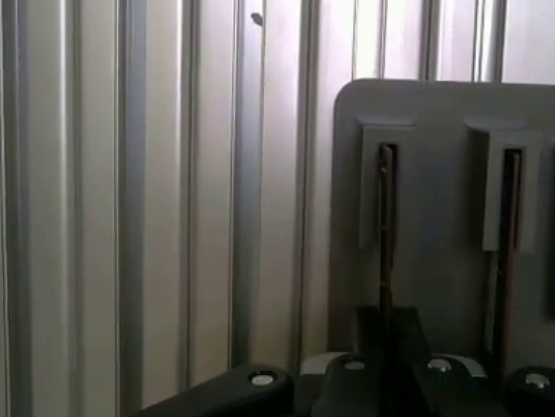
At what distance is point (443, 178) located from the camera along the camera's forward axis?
0.175 metres

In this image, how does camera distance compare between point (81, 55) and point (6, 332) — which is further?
point (6, 332)

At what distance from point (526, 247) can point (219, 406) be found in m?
0.108

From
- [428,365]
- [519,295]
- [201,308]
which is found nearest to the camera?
[428,365]

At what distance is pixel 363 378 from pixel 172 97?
0.118 metres

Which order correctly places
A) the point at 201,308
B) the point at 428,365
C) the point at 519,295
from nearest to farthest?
the point at 428,365 → the point at 519,295 → the point at 201,308

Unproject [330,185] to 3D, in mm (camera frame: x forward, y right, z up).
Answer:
(190, 18, 8)

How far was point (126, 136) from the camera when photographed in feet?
0.645

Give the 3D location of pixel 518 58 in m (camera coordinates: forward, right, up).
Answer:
(0.176, 0.078, 0.049)

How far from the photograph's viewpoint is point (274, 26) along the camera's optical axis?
184 millimetres

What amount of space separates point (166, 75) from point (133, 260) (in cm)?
6.4

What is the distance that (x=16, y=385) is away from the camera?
8.55 inches

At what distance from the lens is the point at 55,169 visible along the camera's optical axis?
201 mm

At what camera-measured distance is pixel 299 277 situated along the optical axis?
0.198m

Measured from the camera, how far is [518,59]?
17.6cm

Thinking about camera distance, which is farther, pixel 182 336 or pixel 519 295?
pixel 182 336

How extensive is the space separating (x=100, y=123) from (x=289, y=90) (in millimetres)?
64

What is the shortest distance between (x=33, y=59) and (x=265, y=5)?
80 mm

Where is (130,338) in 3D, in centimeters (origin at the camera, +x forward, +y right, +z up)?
(20.9, -5.1, -4.5)

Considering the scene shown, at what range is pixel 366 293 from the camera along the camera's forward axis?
185mm

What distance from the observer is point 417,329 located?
14.4 cm

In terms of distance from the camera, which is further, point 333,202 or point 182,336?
point 182,336

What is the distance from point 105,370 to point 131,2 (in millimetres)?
127
